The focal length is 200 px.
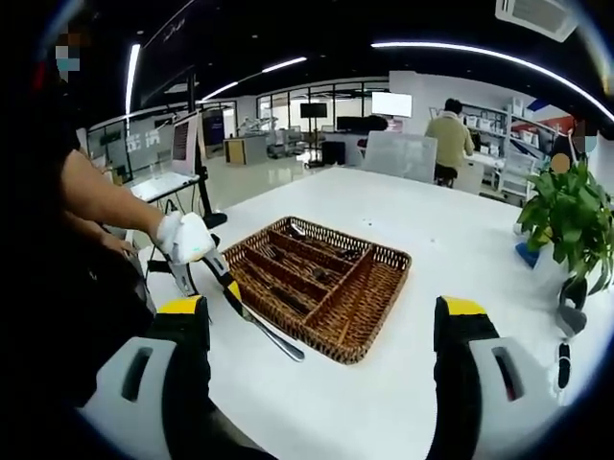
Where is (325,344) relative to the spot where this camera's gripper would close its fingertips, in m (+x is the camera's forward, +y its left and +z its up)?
(0.117, 0.000, -0.131)

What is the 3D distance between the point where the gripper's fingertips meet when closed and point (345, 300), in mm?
251

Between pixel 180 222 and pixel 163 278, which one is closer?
pixel 180 222

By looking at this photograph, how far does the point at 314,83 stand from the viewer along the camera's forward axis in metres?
5.19

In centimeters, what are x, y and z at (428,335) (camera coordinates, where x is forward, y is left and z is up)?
(26.7, -19.2, -21.3)

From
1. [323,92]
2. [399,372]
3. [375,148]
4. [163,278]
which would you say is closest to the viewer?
[399,372]

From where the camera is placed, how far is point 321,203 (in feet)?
2.53

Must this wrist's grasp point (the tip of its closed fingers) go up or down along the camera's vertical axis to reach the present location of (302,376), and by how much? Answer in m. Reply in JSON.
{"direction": "down", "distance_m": 0.172}

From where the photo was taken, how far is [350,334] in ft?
0.93

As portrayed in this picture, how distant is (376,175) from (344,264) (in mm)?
825

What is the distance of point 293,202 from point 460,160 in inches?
82.21

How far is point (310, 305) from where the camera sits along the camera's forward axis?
13.62 inches

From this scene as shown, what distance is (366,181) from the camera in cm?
101.6

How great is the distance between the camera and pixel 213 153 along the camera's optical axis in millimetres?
5674

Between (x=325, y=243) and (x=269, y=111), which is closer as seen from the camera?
(x=325, y=243)

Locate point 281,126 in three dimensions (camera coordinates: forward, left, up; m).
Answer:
(5.962, 1.141, 2.744)

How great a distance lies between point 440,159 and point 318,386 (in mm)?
2356

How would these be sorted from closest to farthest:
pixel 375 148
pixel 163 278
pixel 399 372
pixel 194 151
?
pixel 399 372, pixel 163 278, pixel 194 151, pixel 375 148

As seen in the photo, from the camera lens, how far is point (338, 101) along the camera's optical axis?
206.28 inches

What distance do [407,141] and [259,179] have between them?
331.7 cm

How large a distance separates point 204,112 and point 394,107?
5488 mm

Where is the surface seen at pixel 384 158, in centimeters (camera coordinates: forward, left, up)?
(118.4, -41.2, 34.1)

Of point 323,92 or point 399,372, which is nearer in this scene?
point 399,372

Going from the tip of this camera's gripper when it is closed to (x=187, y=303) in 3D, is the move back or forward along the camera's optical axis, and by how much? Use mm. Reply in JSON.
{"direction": "back", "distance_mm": 44}

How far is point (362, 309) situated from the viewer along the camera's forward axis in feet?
1.08

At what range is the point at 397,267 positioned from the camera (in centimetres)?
42.0

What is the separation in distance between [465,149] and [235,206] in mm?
2398
